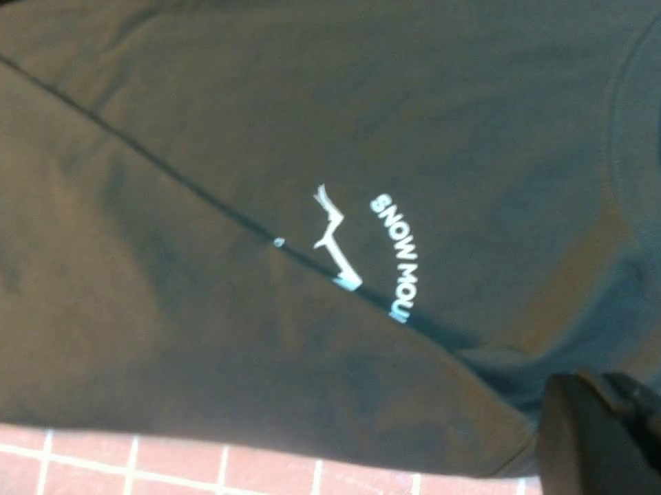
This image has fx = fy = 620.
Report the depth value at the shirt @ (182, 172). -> ~336 mm
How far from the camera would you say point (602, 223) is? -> ~291 mm
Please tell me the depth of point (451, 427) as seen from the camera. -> ~290 mm
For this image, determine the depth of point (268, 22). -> ~335 mm
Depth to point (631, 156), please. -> ~292 mm
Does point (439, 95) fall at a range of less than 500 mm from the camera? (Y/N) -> Y
